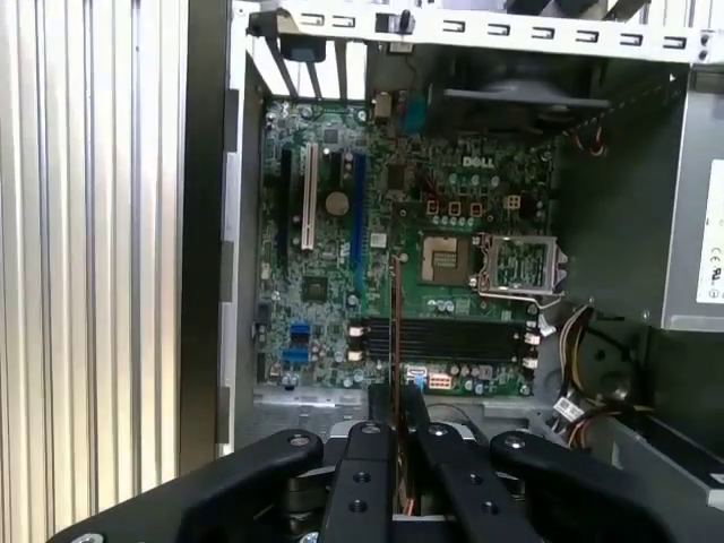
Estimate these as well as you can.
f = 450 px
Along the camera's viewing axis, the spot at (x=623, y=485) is 9 centimetres out.
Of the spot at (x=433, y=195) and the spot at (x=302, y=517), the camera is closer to the spot at (x=302, y=517).
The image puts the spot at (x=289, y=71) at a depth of 31 centimetres.
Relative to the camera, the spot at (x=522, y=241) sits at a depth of 37 centimetres.
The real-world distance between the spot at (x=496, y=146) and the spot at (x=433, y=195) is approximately 7 centimetres.
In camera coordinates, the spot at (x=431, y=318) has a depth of 39 centimetres.
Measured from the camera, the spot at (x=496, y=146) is 38 centimetres away.
